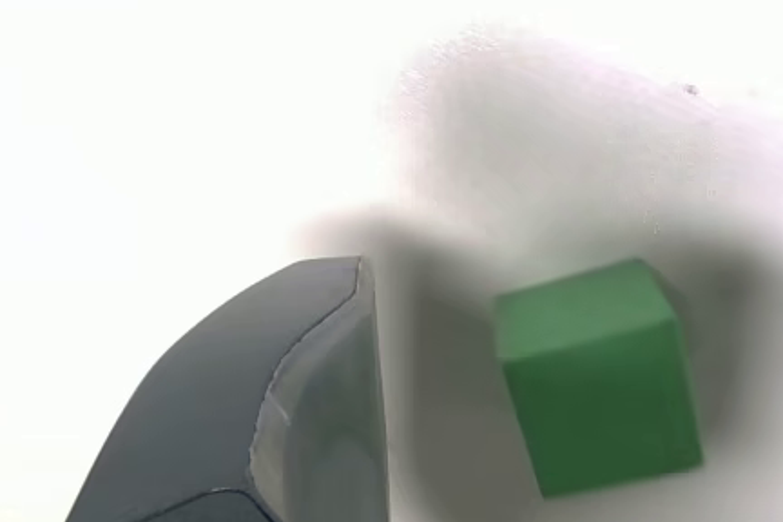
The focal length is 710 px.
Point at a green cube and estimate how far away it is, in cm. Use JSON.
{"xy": [593, 359], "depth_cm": 15.9}
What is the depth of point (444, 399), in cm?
21.1
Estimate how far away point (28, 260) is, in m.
0.212
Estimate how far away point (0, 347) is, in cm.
22.7
